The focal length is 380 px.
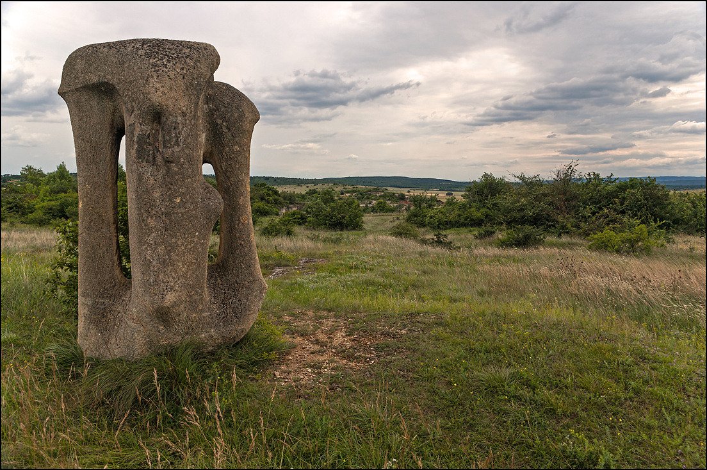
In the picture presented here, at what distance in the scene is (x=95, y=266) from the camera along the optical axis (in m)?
4.62

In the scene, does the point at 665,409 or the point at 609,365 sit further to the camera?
the point at 609,365

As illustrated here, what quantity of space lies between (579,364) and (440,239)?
1239 cm

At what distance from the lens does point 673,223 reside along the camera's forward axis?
53.0ft

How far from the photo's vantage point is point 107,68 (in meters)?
4.21

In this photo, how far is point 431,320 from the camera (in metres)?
6.22

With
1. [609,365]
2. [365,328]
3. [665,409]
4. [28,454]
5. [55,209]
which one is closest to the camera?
[28,454]

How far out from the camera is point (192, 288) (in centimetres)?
427

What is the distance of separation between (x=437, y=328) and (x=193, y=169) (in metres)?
4.03

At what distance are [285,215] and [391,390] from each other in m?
19.3

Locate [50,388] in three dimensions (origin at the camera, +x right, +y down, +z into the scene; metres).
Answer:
(-3.15, 1.59, 3.98)

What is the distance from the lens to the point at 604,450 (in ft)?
9.98

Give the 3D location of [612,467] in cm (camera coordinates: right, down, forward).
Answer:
(198, 177, 293)

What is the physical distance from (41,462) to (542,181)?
67.7 feet

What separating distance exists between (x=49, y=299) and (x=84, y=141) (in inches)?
151

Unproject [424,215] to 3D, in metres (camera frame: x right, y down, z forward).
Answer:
(4.67, -1.31, 25.28)

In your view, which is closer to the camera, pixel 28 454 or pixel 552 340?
pixel 28 454

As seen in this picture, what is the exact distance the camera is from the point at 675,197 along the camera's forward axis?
55.9 ft

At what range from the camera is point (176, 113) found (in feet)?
13.3

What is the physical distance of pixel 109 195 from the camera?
4.62m

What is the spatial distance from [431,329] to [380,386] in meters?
1.96

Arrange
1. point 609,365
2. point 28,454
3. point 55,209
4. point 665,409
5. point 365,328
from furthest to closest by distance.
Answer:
point 55,209
point 365,328
point 609,365
point 665,409
point 28,454

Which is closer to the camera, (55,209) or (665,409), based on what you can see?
(665,409)
